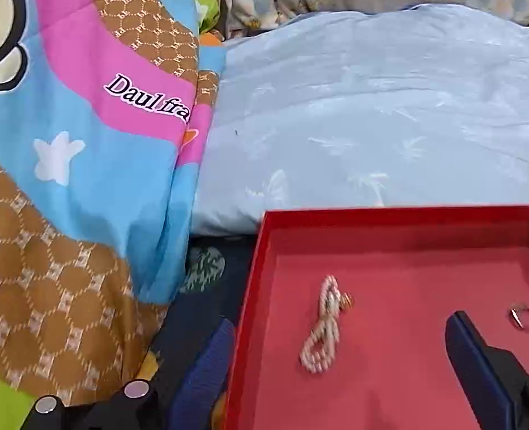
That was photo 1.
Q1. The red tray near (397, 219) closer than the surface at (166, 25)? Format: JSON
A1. {"result": true}

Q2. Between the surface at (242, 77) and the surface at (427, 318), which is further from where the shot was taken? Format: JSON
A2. {"result": "surface at (242, 77)"}

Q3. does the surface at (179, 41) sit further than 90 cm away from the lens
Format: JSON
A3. {"result": false}

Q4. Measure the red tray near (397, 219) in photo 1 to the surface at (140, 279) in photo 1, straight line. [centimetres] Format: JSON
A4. {"result_cm": 20.7}

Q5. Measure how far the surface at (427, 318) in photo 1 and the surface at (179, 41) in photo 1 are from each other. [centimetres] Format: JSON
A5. {"result_cm": 47.6}

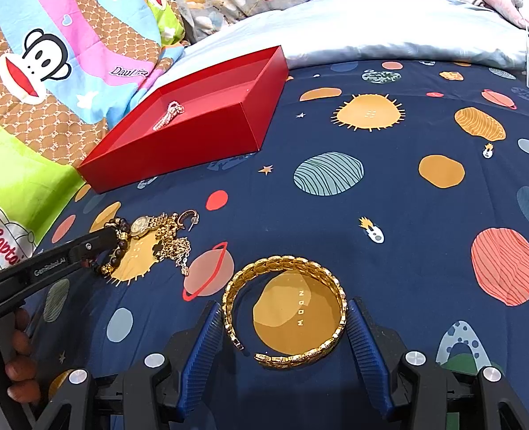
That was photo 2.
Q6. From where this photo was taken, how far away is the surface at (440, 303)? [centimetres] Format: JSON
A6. {"result_cm": 10.2}

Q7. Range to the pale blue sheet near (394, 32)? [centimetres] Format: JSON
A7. {"result_cm": 35.6}

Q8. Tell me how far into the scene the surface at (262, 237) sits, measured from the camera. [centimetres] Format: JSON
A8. {"result_cm": 16.9}

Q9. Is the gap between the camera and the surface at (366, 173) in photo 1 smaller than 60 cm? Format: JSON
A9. {"result": true}

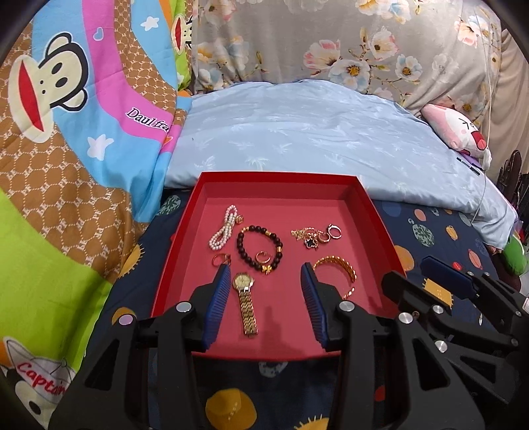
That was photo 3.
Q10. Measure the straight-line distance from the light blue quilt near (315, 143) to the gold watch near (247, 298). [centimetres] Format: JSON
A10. {"result_cm": 34.5}

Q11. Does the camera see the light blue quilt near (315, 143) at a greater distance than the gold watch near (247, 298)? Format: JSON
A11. {"result": true}

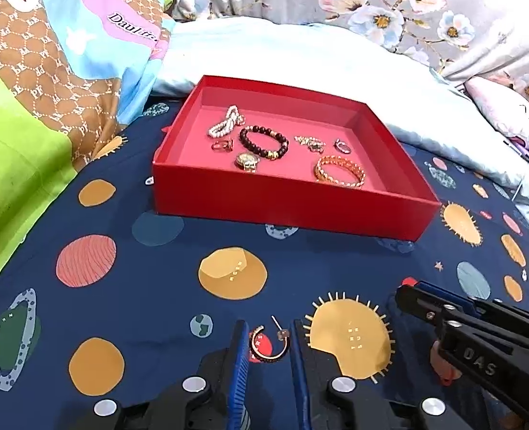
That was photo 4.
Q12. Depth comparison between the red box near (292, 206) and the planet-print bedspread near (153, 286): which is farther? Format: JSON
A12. {"result": "red box"}

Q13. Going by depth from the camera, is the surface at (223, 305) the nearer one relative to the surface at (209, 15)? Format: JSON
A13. {"result": true}

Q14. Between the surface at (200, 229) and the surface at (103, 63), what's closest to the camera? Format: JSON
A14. {"result": "surface at (200, 229)"}

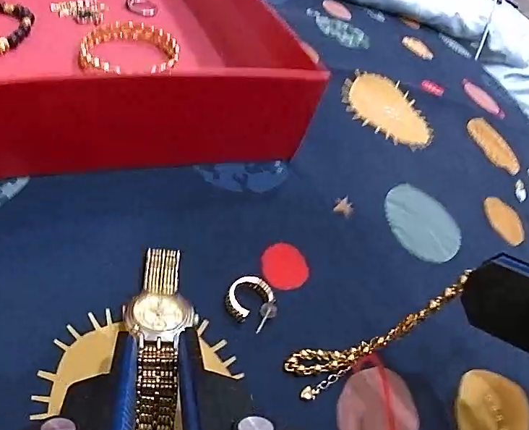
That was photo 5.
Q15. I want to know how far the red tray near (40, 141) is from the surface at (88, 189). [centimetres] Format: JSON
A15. {"result_cm": 2.8}

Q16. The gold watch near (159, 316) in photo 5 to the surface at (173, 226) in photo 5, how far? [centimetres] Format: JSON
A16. {"result_cm": 4.7}

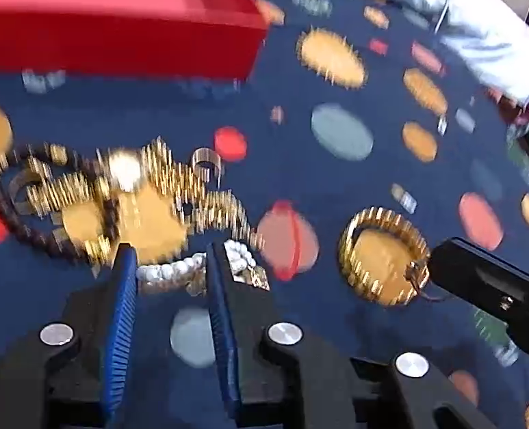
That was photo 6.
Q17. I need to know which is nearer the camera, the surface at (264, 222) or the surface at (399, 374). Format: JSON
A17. {"result": "surface at (399, 374)"}

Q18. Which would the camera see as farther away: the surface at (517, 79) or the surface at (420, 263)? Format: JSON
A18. {"result": "surface at (517, 79)"}

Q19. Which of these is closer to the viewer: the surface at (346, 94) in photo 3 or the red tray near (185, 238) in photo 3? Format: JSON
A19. {"result": "red tray near (185, 238) in photo 3"}

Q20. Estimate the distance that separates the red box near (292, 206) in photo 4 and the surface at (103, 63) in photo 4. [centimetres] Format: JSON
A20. {"result_cm": 32.9}

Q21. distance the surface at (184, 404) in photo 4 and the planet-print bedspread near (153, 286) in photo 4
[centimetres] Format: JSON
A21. {"result_cm": 13.0}

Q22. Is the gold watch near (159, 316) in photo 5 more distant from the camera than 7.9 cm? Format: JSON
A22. {"result": true}

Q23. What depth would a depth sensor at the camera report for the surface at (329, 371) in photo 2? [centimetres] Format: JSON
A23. {"result_cm": 10.1}

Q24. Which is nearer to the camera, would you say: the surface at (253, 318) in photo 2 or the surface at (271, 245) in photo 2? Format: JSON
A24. {"result": "surface at (253, 318) in photo 2"}

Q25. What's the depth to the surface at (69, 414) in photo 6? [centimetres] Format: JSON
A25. {"result_cm": 6.8}

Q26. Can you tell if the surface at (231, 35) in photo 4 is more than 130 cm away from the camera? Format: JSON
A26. {"result": false}

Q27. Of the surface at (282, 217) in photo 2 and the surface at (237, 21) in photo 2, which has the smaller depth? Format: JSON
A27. {"result": "surface at (282, 217) in photo 2"}

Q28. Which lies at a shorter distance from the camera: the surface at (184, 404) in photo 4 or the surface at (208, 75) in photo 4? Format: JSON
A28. {"result": "surface at (184, 404) in photo 4"}

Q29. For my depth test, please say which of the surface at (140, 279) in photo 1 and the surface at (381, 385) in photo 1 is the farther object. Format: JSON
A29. {"result": "surface at (140, 279) in photo 1"}

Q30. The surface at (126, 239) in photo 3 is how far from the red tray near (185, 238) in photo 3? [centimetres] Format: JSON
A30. {"result_cm": 9.9}

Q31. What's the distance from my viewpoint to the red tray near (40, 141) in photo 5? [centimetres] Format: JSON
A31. {"result_cm": 14.8}

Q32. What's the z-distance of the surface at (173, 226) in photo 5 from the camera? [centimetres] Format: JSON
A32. {"result_cm": 16.9}

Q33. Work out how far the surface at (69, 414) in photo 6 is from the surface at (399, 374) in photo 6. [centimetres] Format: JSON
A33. {"result_cm": 6.2}

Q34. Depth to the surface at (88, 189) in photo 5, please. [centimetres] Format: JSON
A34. {"result_cm": 16.6}

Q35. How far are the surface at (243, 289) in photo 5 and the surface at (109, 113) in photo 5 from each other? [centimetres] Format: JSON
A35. {"result_cm": 8.1}

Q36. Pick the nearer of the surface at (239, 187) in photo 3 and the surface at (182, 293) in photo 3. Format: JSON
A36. {"result": "surface at (182, 293) in photo 3"}

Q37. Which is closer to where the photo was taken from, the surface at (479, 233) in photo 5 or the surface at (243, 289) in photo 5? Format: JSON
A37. {"result": "surface at (243, 289) in photo 5"}

